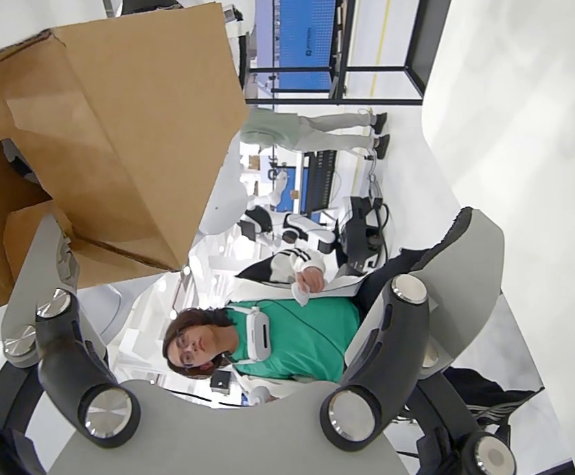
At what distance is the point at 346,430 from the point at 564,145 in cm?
27.6

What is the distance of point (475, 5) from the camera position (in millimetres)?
327

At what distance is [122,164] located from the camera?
100mm

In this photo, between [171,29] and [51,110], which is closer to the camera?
[51,110]

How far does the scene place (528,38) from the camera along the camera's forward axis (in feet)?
0.85

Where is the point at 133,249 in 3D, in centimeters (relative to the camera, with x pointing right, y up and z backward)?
(-6.0, -0.5, -12.4)

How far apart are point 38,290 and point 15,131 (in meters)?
0.05

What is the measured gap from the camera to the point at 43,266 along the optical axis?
9.4 centimetres

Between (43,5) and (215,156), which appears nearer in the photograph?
(215,156)

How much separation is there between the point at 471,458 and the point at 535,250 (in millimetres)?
261

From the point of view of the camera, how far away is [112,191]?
107 millimetres

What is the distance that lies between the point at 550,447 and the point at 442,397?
871 millimetres

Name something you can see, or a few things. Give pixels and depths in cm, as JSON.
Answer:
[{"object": "carton", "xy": [121, 125], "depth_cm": 9.8}]

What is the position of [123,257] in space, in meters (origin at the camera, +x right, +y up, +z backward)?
(-0.065, -0.008, -0.126)

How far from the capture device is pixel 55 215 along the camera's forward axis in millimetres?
116

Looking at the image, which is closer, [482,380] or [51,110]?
[51,110]

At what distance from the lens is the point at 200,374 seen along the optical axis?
113.2cm

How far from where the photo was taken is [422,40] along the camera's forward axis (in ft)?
4.27
